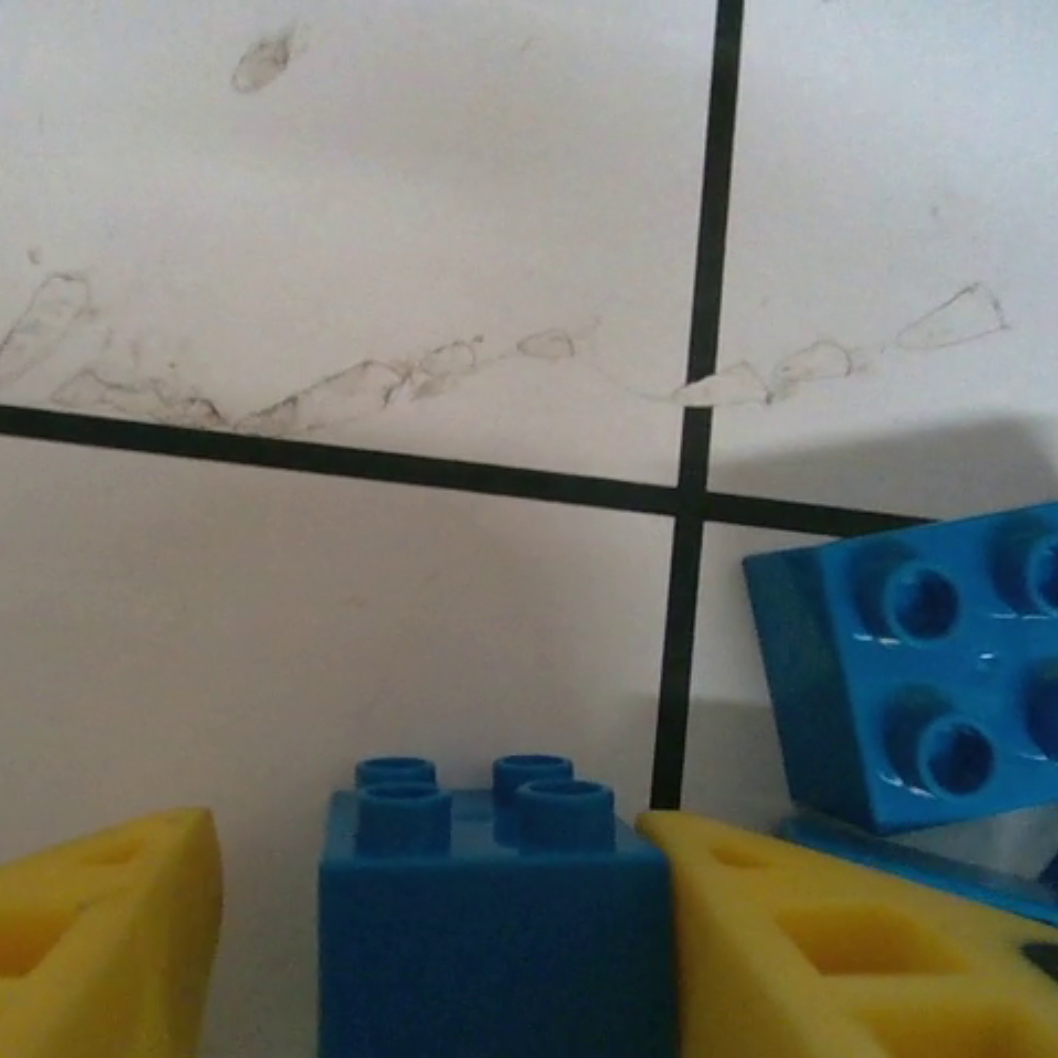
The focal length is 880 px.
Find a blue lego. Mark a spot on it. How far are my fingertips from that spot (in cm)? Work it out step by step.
Where the fingertips would meet: pixel (422, 853), depth ≈ 9.4 cm
Blue lego: pixel (491, 939), depth ≈ 7.8 cm
Forward = object depth - fingertip depth = 7.8 - 9.4 = -1.6 cm
Right of the fingertips ≈ 0.6 cm
Down from the fingertips ≈ 0.2 cm
Straight-line distance = √(forward² + right² + down²) = √((-1.6)² + 0.6² + 0.2²) = 1.7 cm
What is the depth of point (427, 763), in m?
0.103
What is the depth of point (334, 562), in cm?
11.0
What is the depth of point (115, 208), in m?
0.112
